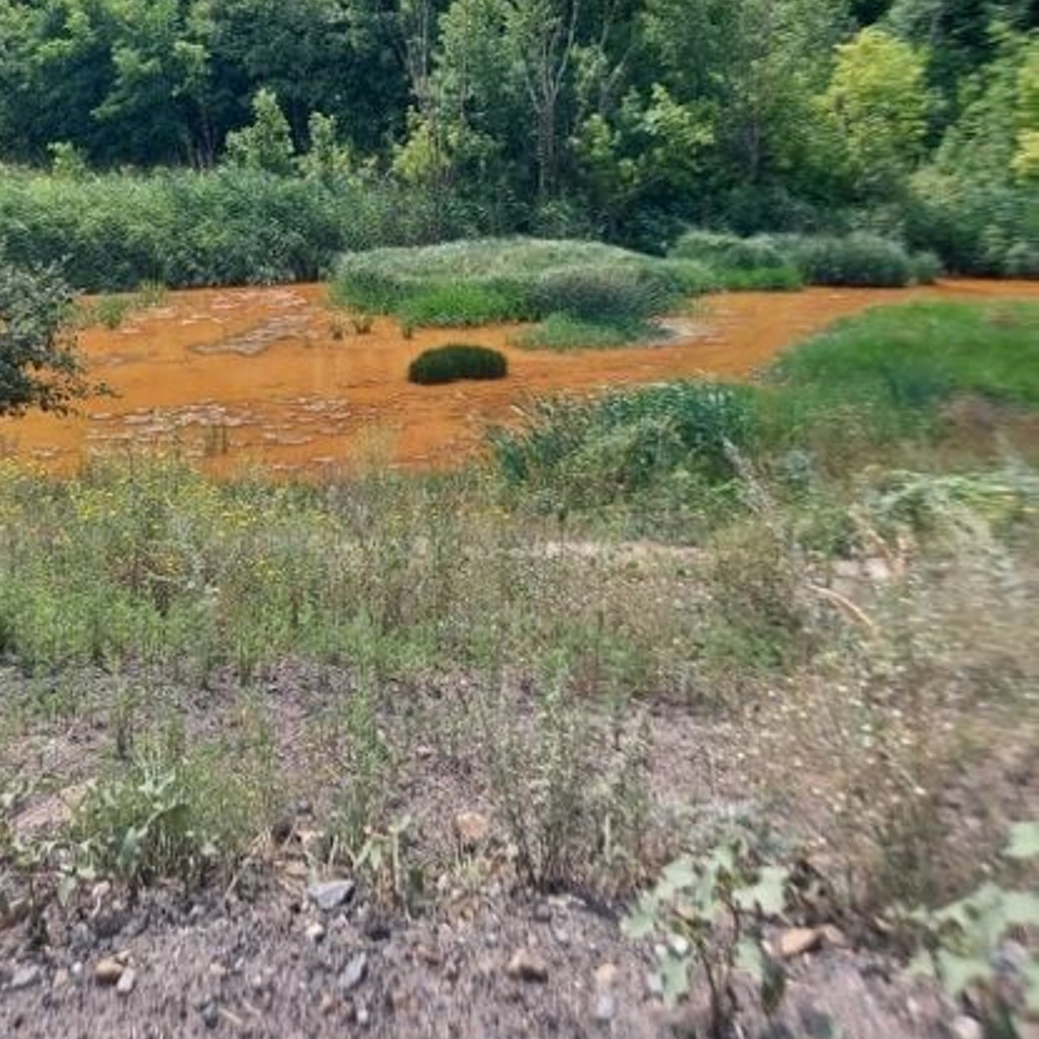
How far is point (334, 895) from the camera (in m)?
3.217
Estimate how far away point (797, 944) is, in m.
2.838
